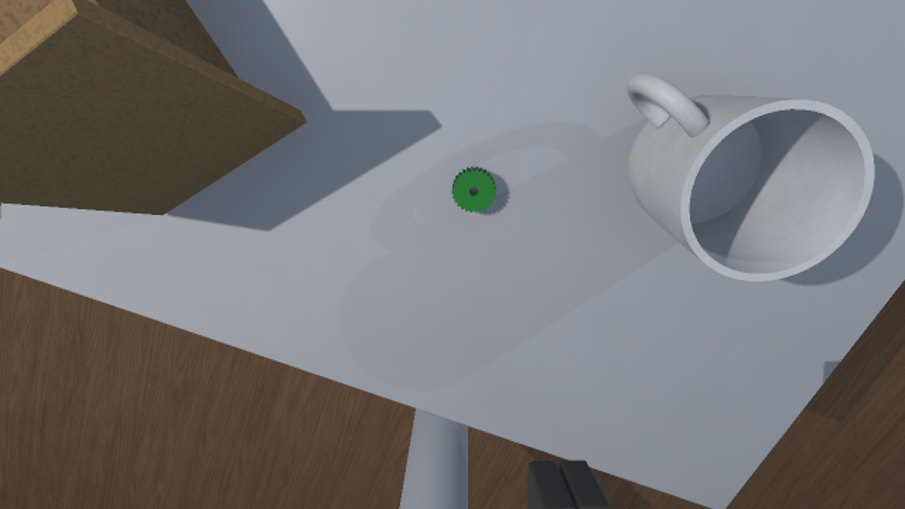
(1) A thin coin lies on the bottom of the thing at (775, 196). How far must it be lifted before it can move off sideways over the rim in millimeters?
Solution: 77 mm.
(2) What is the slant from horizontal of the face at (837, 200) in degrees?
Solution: 90°.
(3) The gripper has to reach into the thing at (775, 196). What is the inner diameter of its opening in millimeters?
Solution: 74 mm.
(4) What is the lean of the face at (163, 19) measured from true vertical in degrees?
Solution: 0°.
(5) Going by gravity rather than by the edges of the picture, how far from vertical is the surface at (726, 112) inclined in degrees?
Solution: 0°.
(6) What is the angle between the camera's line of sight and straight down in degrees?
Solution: 20°.
